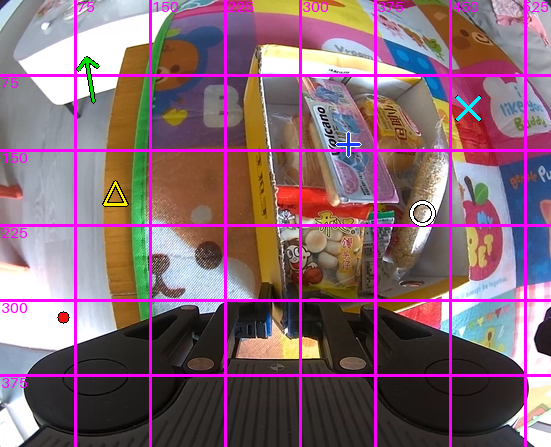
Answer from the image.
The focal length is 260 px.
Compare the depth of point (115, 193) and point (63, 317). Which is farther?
Point (63, 317)

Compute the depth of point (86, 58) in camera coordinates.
370 mm

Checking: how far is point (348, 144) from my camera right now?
152 mm

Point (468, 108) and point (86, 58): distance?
777 mm

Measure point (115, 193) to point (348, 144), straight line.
184 mm

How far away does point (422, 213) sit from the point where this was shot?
163 mm

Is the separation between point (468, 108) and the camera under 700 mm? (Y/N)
Y

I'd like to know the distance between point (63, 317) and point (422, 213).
882 mm

